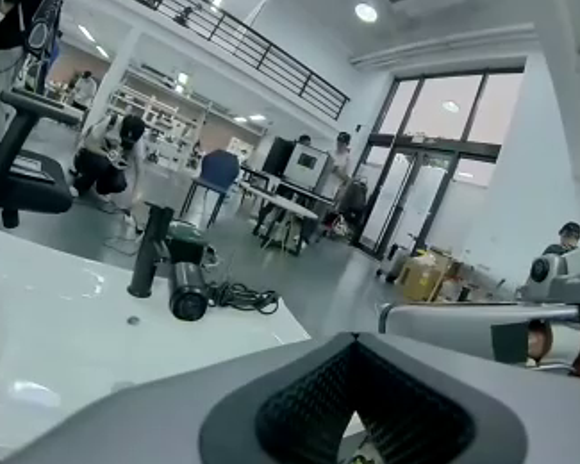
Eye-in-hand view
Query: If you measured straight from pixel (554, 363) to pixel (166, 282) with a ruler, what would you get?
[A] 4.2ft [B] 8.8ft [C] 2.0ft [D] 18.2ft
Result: C
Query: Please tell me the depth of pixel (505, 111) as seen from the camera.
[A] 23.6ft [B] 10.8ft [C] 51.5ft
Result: B
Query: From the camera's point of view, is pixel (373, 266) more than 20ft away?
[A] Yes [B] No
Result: B
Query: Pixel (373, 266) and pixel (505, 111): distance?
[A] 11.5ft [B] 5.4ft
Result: A
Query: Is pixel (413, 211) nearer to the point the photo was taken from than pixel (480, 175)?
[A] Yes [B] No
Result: B
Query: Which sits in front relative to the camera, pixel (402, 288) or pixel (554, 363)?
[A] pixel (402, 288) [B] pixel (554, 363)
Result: B
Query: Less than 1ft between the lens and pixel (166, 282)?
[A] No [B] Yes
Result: A
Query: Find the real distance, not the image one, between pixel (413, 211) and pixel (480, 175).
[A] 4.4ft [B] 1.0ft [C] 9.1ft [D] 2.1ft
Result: A
